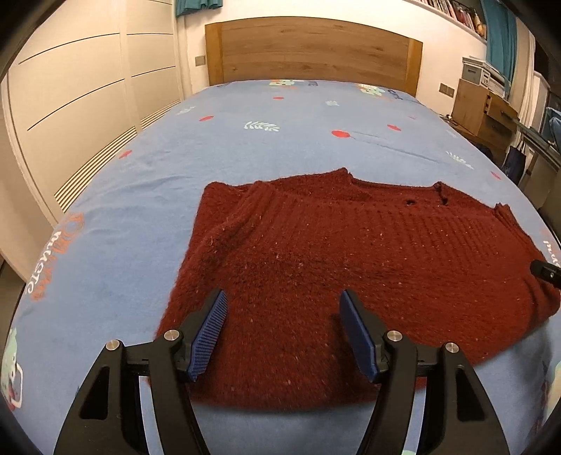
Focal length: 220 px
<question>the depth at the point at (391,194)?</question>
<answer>approximately 24.6 cm</answer>
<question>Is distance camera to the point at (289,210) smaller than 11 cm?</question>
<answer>no</answer>
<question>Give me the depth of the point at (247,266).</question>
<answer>approximately 15.3 cm</answer>
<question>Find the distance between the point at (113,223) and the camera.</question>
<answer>approximately 23.7 cm</answer>
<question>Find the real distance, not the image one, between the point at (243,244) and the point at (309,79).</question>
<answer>approximately 148.5 cm</answer>
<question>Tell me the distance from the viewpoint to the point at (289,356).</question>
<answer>approximately 10.6 cm</answer>
